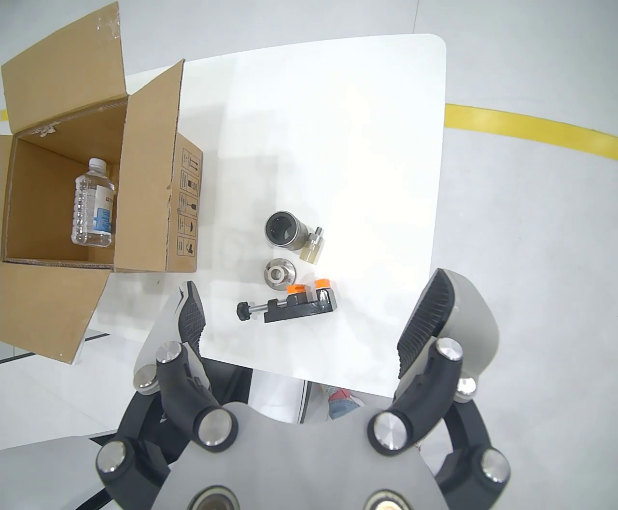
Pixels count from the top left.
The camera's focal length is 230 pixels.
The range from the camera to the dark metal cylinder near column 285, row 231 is 0.354 metres.
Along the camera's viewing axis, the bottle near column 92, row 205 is 0.457 metres out.
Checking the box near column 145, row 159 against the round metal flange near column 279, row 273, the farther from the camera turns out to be the round metal flange.
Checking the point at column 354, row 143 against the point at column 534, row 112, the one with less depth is the point at column 354, row 143.
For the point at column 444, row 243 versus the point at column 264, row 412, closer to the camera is the point at column 264, row 412.
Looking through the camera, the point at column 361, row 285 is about 0.380 metres away.
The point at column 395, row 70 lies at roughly 0.371 metres from the camera.
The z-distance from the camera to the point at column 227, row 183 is 0.438 metres.
